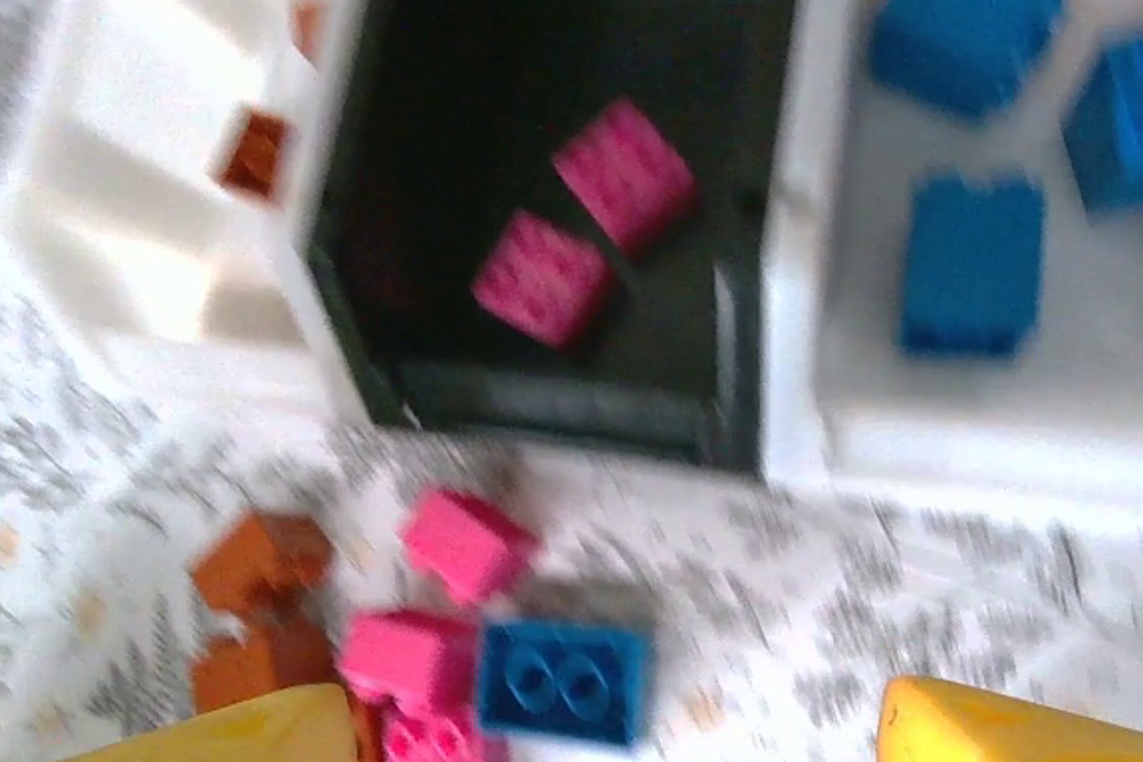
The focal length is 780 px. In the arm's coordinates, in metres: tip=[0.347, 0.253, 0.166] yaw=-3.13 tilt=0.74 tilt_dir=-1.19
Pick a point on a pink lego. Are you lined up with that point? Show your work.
Pink lego: at (457, 536)
Going straight down, the gripper lands at: (765, 661)
Gap right in the image ≈ -0.083 m
Gap up in the image ≈ 0.037 m
Image right, in the arm's axes = (cos(yaw), sin(yaw)) = (cos(-3.13), sin(-3.13)) = (-1.000, -0.012)
Image up, in the arm's axes = (-sin(yaw), cos(yaw)) = (0.012, -1.000)
Move = gap right × image right + gap up × image up = -0.083 × (-1.000, -0.012) + 0.037 × (0.012, -1.000) = (0.083, -0.036) m
New position = tip + move = (0.347, 0.253) + (0.083, -0.036) = (0.430, 0.217) m
Distance to move = √(0.083² + (-0.036)²) = 0.090 m
Lined up (within 0.02 m)? 0.090 ≥ 0.02, so no
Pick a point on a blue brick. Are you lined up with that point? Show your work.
Blue brick: at (554, 679)
Going straight down, the gripper lands at: (765, 661)
Gap right in the image ≈ -0.057 m
Gap up in the image ≈ -0.004 m
Image right, in the arm's axes = (cos(yaw), sin(yaw)) = (cos(-3.13), sin(-3.13)) = (-1.000, -0.012)
Image up, in the arm's axes = (-sin(yaw), cos(yaw)) = (0.012, -1.000)
Move = gap right × image right + gap up × image up = -0.057 × (-1.000, -0.012) + (-0.004) × (0.012, -1.000) = (0.057, 0.005) m
New position = tip + move = (0.347, 0.253) + (0.057, 0.005) = (0.404, 0.258) m
Distance to move = √(0.057² + 0.005²) = 0.057 m
Lined up (within 0.02 m)? 0.057 ≥ 0.02, so no
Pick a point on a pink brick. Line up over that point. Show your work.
Pink brick: at (622, 167)
Going straight down, the gripper lands at: (765, 661)
Gap right in the image ≈ -0.031 m
Gap up in the image ≈ 0.148 m
Image right, in the arm's axes = (cos(yaw), sin(yaw)) = (cos(-3.13), sin(-3.13)) = (-1.000, -0.012)
Image up, in the arm's axes = (-sin(yaw), cos(yaw)) = (0.012, -1.000)
Move = gap right × image right + gap up × image up = -0.031 × (-1.000, -0.012) + 0.148 × (0.012, -1.000) = (0.033, -0.148) m
New position = tip + move = (0.347, 0.253) + (0.033, -0.148) = (0.380, 0.105) m
Distance to move = √(0.033² + (-0.148)²) = 0.152 m
Lined up before the move (within 0.02 m)? 0.152 ≥ 0.02, so no
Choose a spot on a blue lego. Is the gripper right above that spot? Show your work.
Blue lego: at (969, 18)
Going straight down, the gripper lands at: (765, 661)
Gap right in the image ≈ 0.070 m
Gap up in the image ≈ 0.166 m
Image right, in the arm's axes = (cos(yaw), sin(yaw)) = (cos(-3.13), sin(-3.13)) = (-1.000, -0.012)
Image up, in the arm's axes = (-sin(yaw), cos(yaw)) = (0.012, -1.000)
Move = gap right × image right + gap up × image up = 0.070 × (-1.000, -0.012) + 0.166 × (0.012, -1.000) = (-0.068, -0.167) m
New position = tip + move = (0.347, 0.253) + (-0.068, -0.167) = (0.279, 0.086) m
Distance to move = √((-0.068)² + (-0.167)²) = 0.180 m
Lined up (within 0.02 m)? 0.180 ≥ 0.02, so no
